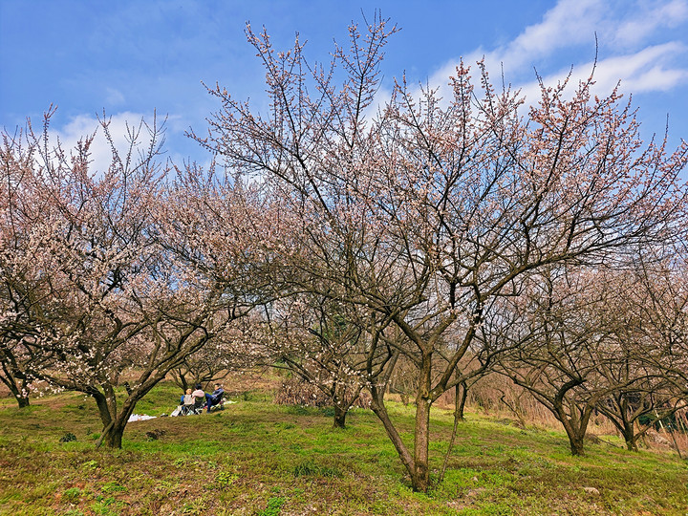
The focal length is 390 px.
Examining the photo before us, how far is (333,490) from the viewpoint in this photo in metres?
5.88

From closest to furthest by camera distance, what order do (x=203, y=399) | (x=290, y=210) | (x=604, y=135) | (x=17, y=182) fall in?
(x=604, y=135)
(x=290, y=210)
(x=17, y=182)
(x=203, y=399)

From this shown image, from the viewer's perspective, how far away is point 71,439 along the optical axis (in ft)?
28.0

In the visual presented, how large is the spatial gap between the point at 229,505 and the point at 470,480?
398 cm

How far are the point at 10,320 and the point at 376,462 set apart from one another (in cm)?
736

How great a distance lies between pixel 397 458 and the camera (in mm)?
8070

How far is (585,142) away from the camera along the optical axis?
526 cm

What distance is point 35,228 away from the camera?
27.1ft

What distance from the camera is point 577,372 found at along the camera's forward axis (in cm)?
1052

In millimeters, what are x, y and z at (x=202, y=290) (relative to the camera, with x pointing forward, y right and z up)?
(8742, -3194, -742)

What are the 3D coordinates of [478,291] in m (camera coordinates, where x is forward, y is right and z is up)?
(5.84, 2.02, -0.51)

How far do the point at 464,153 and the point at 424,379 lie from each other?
345 centimetres

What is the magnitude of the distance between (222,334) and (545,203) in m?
8.22

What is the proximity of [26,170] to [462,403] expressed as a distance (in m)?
16.5

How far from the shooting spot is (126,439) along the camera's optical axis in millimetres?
9117

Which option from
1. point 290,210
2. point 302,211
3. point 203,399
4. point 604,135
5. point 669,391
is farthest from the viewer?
point 203,399

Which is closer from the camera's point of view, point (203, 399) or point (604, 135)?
point (604, 135)

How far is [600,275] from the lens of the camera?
36.7ft

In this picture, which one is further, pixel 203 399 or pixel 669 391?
pixel 203 399

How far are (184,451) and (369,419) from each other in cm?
787

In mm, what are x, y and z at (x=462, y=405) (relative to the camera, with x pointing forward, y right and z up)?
(16047, 4876, -6100)

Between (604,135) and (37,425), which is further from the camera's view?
(37,425)

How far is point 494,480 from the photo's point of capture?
6.68m
